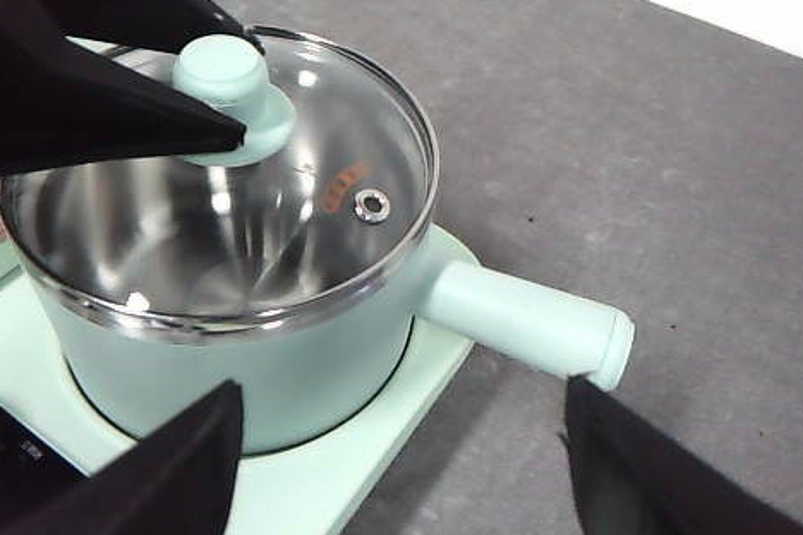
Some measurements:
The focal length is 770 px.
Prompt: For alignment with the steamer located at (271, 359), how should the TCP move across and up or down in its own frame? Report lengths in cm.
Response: The gripper should go 4.4 centimeters to the left and 6.3 centimeters down.

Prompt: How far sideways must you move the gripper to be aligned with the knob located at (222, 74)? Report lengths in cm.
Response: I'd say 5.9 centimeters to the left.

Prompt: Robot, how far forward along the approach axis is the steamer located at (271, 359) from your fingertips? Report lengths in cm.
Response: The steamer located at (271, 359): 11.6 centimeters.

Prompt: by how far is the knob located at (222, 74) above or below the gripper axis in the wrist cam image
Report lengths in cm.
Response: Go 2.5 centimeters up.

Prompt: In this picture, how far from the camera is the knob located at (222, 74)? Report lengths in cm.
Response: Roughly 25.1 centimeters.

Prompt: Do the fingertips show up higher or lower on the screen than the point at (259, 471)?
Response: The fingertips are higher in the frame.

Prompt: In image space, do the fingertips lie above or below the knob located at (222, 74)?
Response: In the photo, the fingertips are below the knob located at (222, 74).

